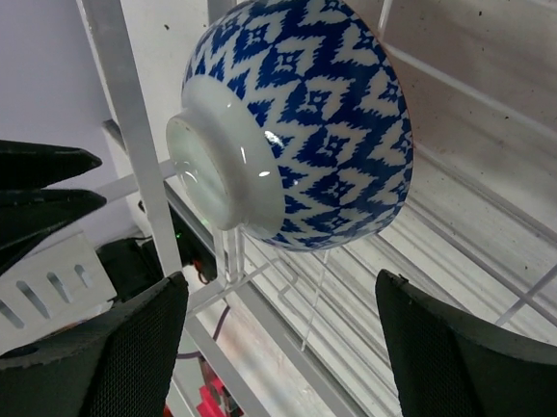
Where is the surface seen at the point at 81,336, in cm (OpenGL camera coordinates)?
(-4.4, -2.9, -8.4)

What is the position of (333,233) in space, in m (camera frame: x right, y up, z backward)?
(0.021, -0.009, -0.141)

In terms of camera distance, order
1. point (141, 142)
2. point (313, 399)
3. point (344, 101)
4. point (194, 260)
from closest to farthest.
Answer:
point (344, 101) → point (141, 142) → point (313, 399) → point (194, 260)

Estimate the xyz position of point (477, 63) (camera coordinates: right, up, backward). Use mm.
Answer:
(78, 57, -148)

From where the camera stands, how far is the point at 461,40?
0.150 metres

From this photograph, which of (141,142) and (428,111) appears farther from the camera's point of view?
(141,142)

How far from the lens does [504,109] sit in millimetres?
147

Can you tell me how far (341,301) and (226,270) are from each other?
0.339 feet

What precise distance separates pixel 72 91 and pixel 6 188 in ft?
1.929

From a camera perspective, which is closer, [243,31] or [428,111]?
[243,31]

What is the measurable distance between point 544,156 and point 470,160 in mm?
30

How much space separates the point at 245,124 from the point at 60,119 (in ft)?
2.172

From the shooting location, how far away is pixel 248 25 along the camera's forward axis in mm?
126

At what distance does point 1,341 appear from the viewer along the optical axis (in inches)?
10.09

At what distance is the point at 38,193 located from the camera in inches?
5.09

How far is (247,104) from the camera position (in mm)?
122

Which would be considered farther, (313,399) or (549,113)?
(313,399)

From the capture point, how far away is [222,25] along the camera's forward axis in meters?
0.134

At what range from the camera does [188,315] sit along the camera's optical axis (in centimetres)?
30.0

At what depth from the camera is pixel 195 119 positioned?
13.1cm

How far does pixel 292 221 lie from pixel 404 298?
4.6 cm

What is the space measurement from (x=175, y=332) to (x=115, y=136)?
0.633 meters

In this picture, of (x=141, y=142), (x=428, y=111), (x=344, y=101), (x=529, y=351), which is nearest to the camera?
(x=529, y=351)
